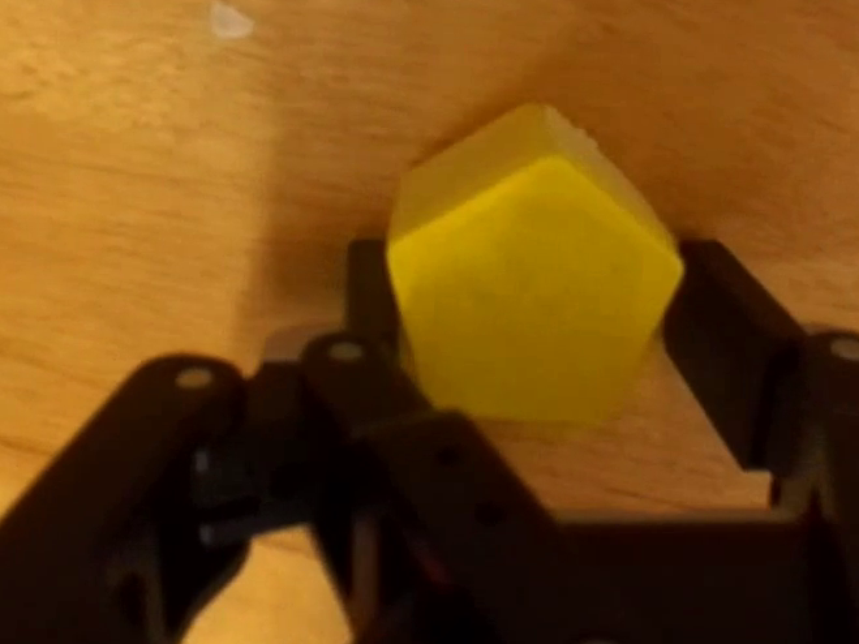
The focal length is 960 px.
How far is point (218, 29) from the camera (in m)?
0.160
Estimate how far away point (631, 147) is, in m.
0.161
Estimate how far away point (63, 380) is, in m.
0.182
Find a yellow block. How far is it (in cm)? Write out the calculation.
Pixel: (535, 265)
Opposite edges: (450, 148), (607, 414)
Size in pixels = sqrt((607 - 450)^2 + (414 - 148)^2) = 309 px
Real size: about 4.8 cm
Depth = focal length * real size / size in pixels = 960 * 4.8 / 309 = 14.9 cm
